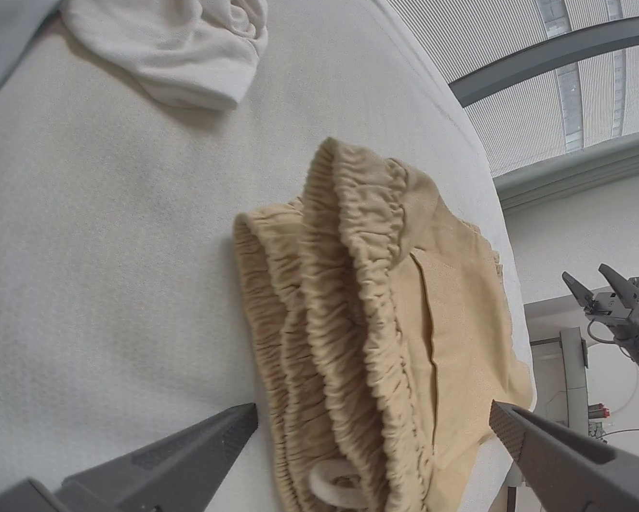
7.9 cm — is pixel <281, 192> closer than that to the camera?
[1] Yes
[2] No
2
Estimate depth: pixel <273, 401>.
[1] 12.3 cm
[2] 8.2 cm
2
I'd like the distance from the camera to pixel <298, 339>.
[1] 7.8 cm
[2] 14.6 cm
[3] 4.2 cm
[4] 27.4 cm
1
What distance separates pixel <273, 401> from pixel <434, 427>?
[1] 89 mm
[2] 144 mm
1
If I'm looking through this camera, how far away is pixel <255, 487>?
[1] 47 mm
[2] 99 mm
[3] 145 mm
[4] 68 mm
4
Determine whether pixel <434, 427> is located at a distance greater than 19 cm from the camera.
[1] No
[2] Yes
1
